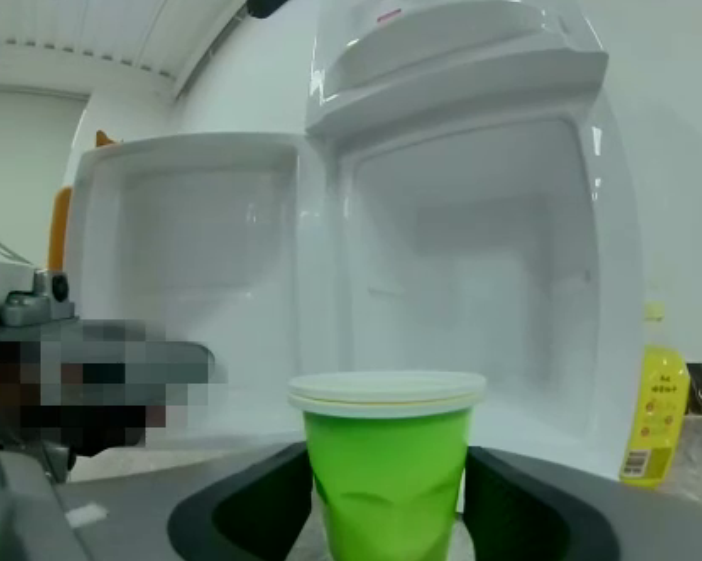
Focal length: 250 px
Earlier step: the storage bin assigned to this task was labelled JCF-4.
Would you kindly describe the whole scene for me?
A dark gripper holds a lidded green container in front of a glossy white fixture with two recessed sections. A yellow bottle with a label stands on the right, and some grey equipment is on the left, partly hidden by pixelation. The wall behind is pale, and a ribbed white ceiling shows at the upper left.

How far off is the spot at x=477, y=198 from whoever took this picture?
The spot at x=477, y=198 sits about 332 mm away.

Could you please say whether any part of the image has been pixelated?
Yes, an area at the lower left.

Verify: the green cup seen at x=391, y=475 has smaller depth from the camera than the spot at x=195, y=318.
yes

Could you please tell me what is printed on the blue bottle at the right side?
The bottle is yellow, not blue.

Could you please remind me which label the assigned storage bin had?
The assigned storage bin was labelled JCF-4.

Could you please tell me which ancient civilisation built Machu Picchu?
Machu Picchu was built by the Inca civilisation in the fifteenth century.

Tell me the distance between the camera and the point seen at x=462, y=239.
The depth is 353 mm.

